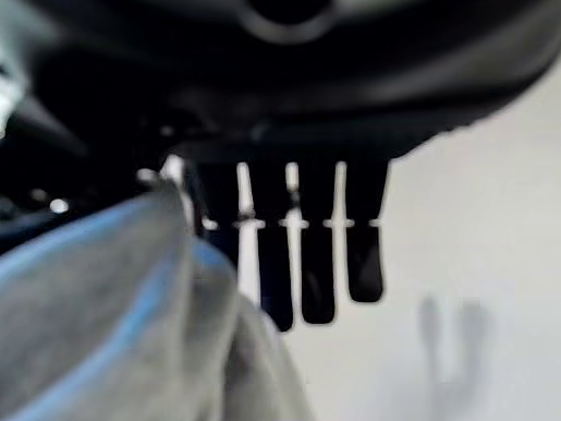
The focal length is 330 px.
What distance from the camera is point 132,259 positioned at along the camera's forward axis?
0.062 m

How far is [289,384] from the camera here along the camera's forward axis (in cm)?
7.6

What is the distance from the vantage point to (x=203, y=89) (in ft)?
0.185

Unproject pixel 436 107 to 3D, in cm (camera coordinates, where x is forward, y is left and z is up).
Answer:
(6.1, -2.9, 1.9)

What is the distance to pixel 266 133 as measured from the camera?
68 mm

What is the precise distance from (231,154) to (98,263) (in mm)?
36

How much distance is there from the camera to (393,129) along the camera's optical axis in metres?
0.068

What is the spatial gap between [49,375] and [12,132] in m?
0.040

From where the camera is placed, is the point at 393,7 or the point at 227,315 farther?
the point at 227,315

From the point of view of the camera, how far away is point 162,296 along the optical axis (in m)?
0.063

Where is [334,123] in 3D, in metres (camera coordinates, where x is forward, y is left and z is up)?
(0.064, -0.011, 0.016)

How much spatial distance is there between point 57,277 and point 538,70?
0.339 feet

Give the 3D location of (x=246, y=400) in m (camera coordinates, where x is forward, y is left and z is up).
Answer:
(0.067, 0.007, -0.040)

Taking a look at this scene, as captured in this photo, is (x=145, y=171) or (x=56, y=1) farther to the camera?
(x=145, y=171)

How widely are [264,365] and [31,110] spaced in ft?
0.211

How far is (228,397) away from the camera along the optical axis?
67mm

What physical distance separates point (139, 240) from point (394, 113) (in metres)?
0.053

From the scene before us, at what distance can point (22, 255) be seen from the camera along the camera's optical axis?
5.2cm

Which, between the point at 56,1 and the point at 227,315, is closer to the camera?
the point at 56,1

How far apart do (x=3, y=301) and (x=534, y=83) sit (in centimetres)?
11.1

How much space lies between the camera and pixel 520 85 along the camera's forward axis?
2.54 inches
